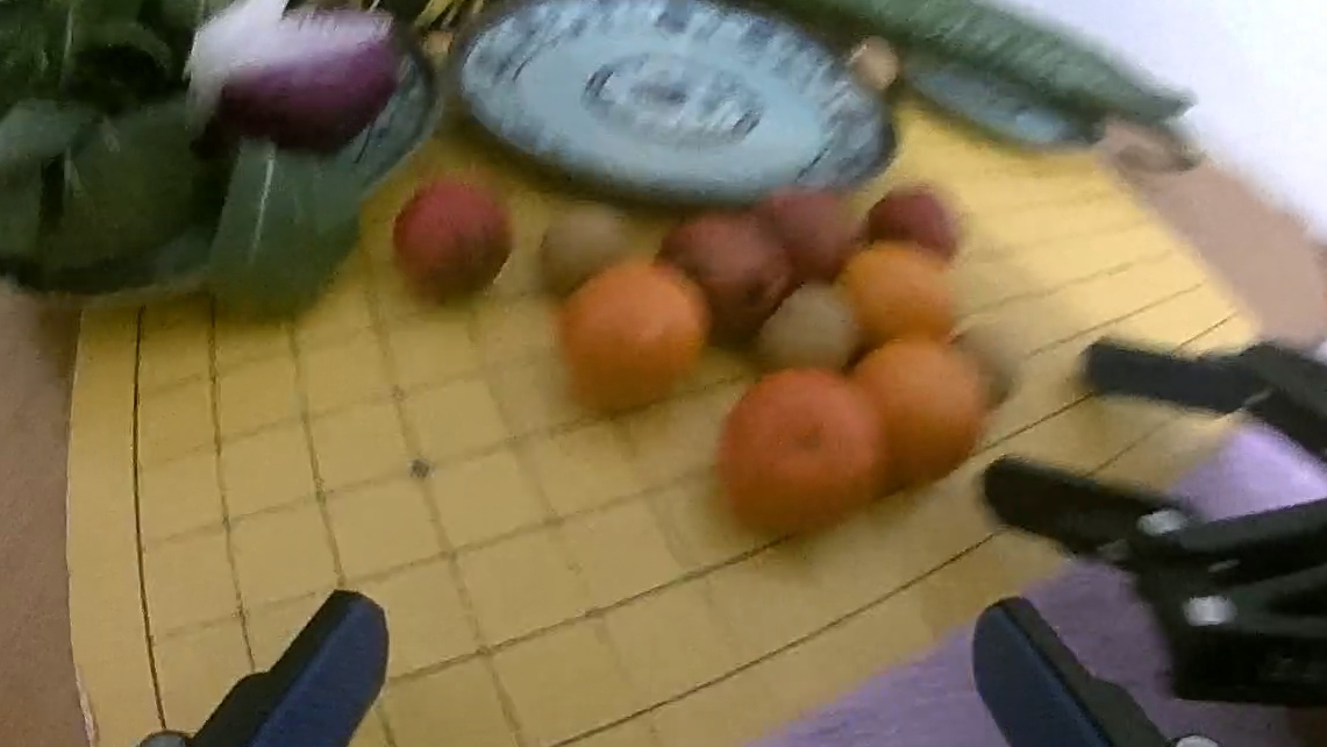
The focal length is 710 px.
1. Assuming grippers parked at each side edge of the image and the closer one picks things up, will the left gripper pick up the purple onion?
yes
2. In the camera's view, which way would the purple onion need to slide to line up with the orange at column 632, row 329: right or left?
right
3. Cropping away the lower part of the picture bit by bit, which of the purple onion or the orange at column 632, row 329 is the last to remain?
the purple onion
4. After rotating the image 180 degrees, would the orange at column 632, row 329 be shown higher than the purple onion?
yes
